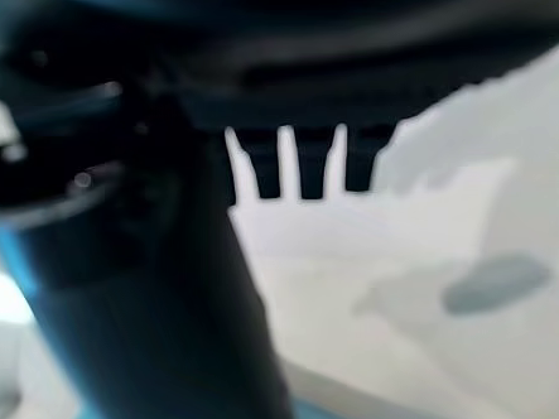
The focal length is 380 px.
d(the surface at [541, 283], the surface at [229, 207])	21 centimetres
d(the surface at [558, 394], the surface at [205, 43])	25 centimetres
d(the surface at [422, 266], the surface at [239, 380])	21 centimetres
the surface at [205, 43]/the surface at [558, 394] farther from lens	the surface at [558, 394]
